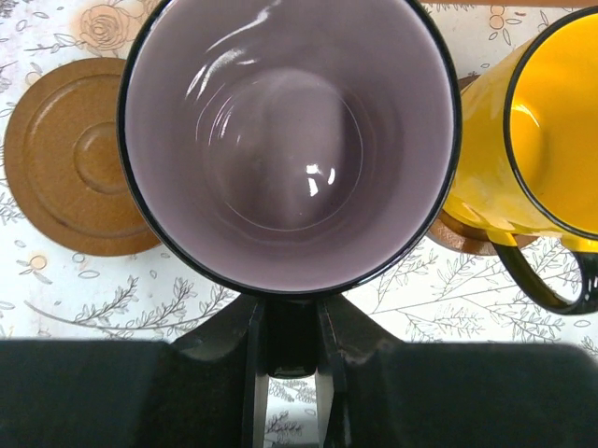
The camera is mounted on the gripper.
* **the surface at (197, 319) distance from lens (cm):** 21.4
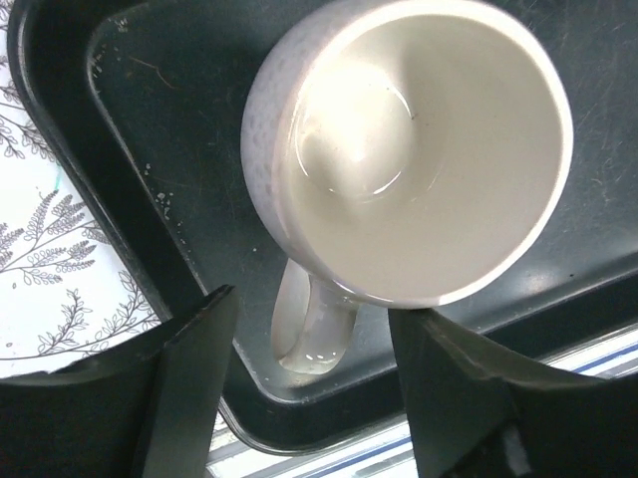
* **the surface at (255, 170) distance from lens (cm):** 9.8
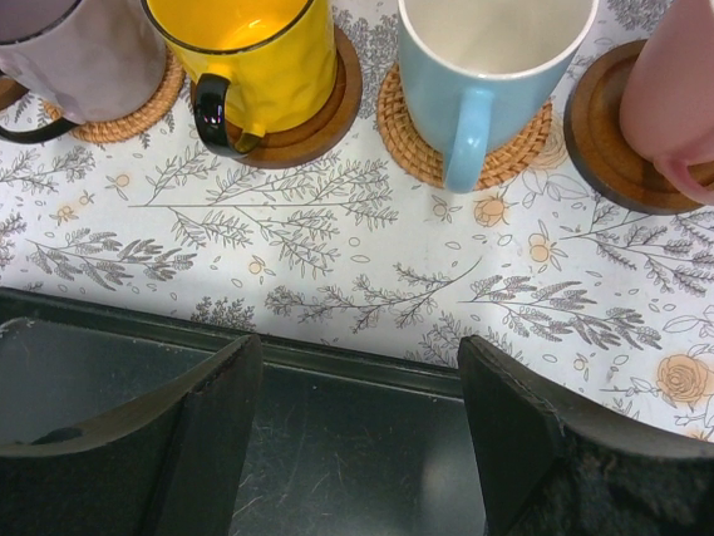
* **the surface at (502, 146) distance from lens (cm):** 29.7
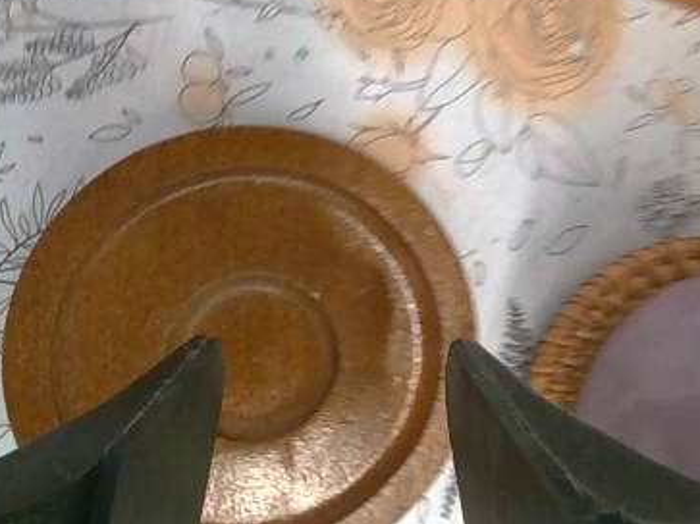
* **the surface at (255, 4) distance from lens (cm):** 17.2
